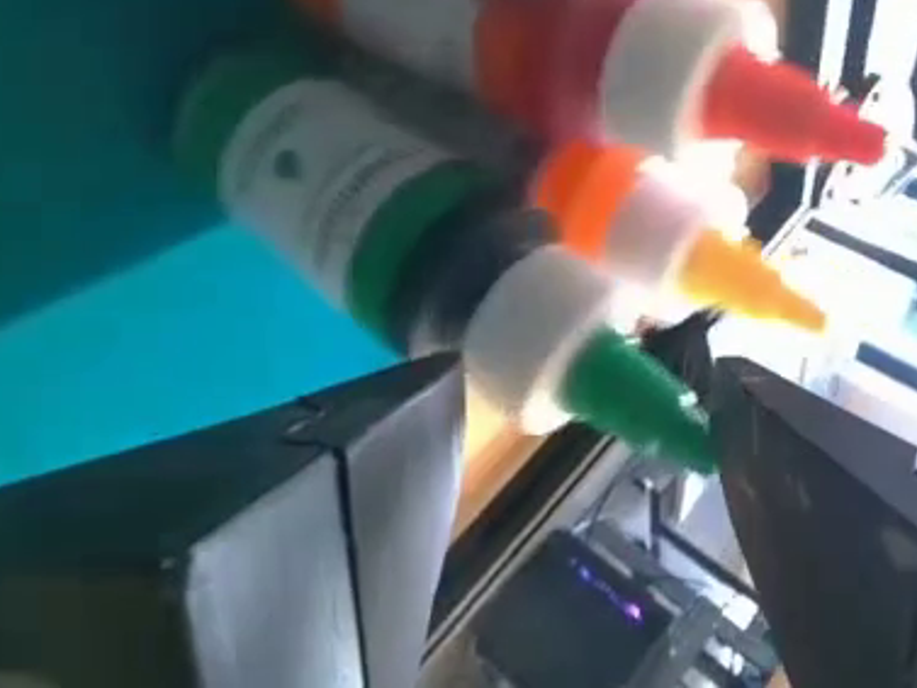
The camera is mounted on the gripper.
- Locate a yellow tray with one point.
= yellow tray not found
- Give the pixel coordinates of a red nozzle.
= column 782, row 105
